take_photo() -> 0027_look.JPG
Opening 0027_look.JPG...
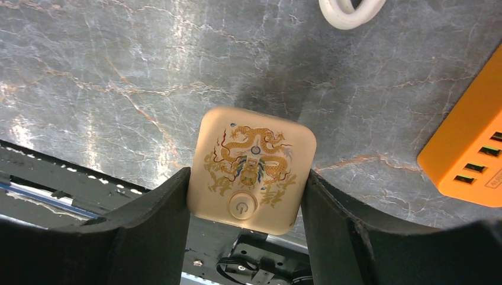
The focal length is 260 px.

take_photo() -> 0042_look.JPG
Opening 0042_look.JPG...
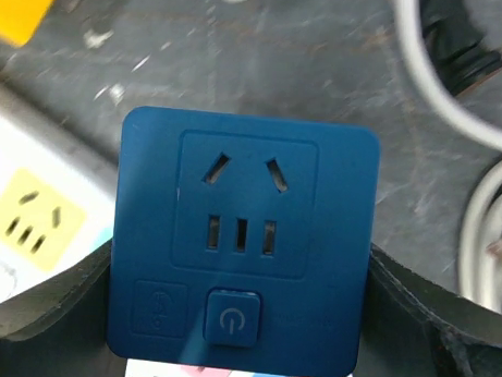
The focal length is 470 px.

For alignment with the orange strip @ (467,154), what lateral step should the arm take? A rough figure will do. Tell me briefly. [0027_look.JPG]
Measured left/right from the fingertips, the orange strip @ (467,154) sits 0.13 m to the right.

